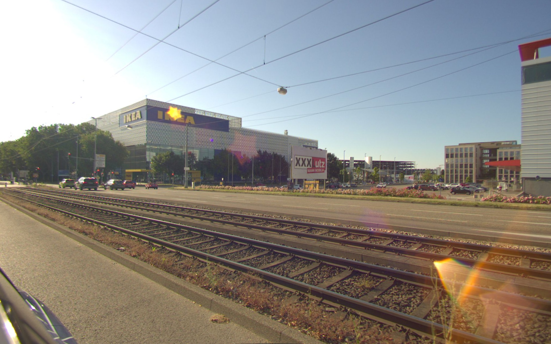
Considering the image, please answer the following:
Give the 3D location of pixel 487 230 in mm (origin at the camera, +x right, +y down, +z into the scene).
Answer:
(6471, 1732, 8561)

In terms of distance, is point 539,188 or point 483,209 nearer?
point 483,209

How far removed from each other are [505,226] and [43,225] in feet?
47.8

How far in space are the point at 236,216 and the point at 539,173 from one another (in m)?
64.0

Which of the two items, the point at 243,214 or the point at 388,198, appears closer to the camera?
the point at 243,214

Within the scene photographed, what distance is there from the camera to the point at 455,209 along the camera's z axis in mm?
16010

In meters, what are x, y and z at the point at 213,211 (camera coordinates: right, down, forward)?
(-2.59, 1.77, 12.87)

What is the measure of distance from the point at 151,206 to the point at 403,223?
1355 cm

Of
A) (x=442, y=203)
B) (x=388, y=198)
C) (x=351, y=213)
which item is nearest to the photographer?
(x=351, y=213)

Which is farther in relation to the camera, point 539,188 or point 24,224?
point 539,188

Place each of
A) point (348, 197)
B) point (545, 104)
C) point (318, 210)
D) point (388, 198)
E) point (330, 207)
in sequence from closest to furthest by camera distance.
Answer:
point (318, 210) → point (330, 207) → point (388, 198) → point (348, 197) → point (545, 104)

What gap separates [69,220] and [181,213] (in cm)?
447

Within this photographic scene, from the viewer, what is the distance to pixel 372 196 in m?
28.8

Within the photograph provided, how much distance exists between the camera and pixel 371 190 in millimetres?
29972

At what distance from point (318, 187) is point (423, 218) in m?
30.1

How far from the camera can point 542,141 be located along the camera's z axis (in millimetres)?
51592

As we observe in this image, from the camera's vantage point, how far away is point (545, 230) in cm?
866

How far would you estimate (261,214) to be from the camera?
12.2 metres

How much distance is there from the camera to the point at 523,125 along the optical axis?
53462 mm

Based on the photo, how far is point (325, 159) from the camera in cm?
4238

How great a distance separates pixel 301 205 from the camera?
17016mm

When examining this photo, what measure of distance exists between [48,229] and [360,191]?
89.0ft

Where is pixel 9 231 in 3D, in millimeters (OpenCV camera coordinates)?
(-7164, 1609, 7836)
